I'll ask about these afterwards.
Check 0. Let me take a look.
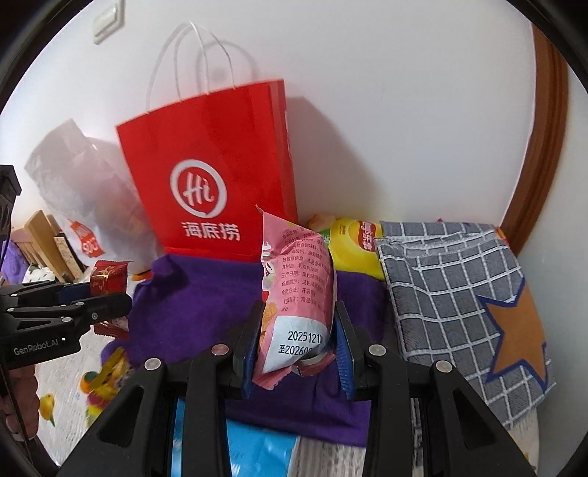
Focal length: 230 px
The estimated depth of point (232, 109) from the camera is 185 mm.
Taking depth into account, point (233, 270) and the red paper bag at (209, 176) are 146 mm apart.
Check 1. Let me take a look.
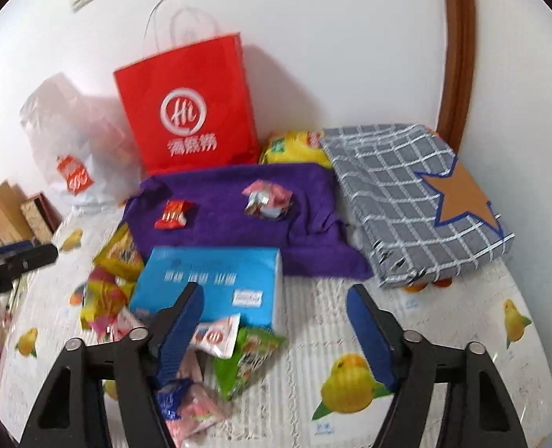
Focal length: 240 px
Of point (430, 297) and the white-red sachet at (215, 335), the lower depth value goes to the white-red sachet at (215, 335).
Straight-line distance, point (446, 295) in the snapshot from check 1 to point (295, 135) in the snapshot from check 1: 396 mm.
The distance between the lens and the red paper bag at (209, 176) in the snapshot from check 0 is 244 mm.
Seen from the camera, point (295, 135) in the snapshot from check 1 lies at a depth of 472 mm.
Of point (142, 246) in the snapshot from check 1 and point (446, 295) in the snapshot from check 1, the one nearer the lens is point (446, 295) in the snapshot from check 1.
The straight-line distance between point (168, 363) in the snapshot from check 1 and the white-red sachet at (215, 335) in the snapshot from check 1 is 122 mm.
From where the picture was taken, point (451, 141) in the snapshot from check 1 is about 469 mm away.
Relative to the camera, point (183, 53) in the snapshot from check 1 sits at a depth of 287 mm.
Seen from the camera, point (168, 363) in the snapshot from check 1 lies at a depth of 66 mm.
